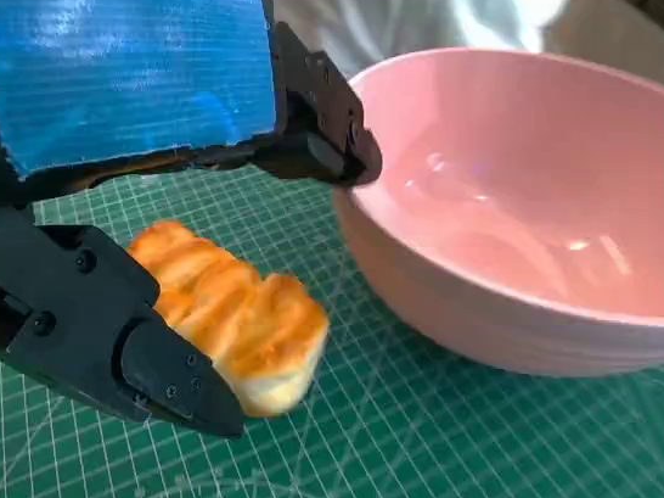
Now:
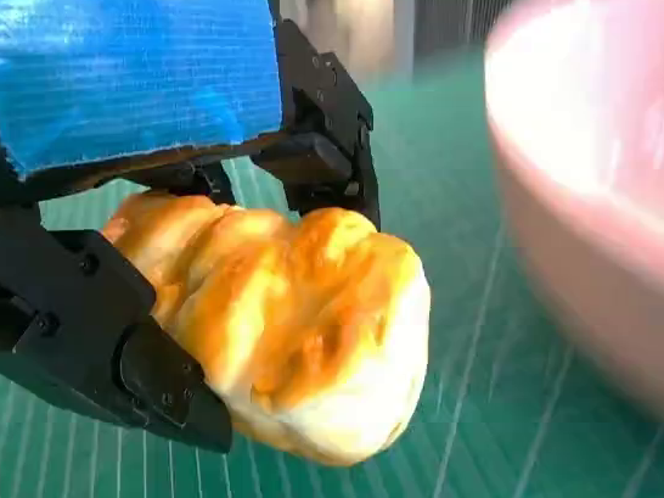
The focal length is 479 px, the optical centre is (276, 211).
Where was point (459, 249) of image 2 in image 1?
[325, 231]
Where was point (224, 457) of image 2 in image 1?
hidden
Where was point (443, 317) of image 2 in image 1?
[315, 283]
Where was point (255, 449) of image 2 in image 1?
hidden
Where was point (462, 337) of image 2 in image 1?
[330, 297]
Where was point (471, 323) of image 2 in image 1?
[335, 286]
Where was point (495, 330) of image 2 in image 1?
[353, 290]
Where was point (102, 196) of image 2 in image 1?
hidden
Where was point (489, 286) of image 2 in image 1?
[348, 258]
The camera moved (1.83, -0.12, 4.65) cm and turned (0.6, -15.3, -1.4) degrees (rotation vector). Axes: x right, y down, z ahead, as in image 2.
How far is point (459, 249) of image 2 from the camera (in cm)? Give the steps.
Match in image 1: (325, 231)
Lens distortion: small
Corrected for the turn = (325, 231) rotated by (-0.6, 15.3, 1.4) degrees = (461, 240)
Disparity in y = 240 - 249 = -9 px, too small to triangulate
Estimated depth: about 23.4 cm
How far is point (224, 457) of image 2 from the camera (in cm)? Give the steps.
Match in image 1: hidden, so can't triangulate
Estimated depth: about 17.3 cm
